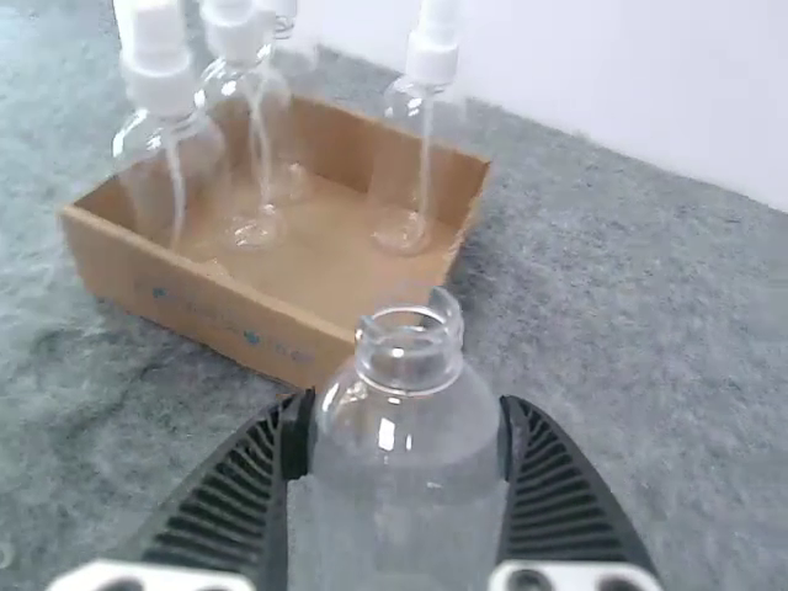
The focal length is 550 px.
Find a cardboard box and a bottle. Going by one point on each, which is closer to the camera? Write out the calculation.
Cardboard box: at (283, 317), depth ≈ 21.5 cm
Bottle: at (441, 419), depth ≈ 11.6 cm
Compare the depths: 11.6 < 21.5
Closer to the camera: bottle
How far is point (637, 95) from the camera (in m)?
0.43
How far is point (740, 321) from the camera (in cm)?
34.6
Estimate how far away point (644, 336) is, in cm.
32.2
